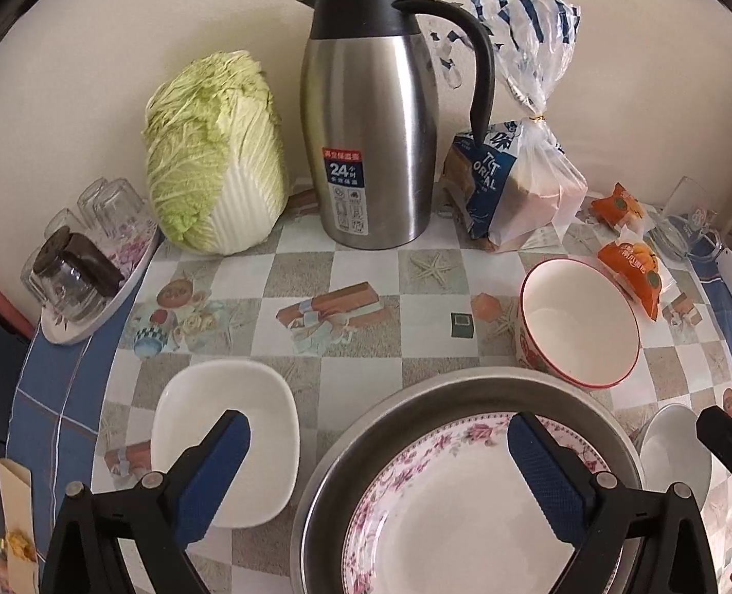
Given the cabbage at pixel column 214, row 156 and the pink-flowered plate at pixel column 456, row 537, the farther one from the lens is the cabbage.
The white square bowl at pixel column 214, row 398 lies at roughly 0.209 meters from the camera.
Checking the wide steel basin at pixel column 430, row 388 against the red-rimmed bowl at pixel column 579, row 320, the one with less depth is the wide steel basin.
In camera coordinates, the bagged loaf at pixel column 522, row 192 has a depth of 0.233 meters.
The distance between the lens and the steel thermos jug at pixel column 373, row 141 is 0.231 meters.
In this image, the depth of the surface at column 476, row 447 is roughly 0.173 meters.
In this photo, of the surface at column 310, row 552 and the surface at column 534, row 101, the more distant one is the surface at column 534, row 101.
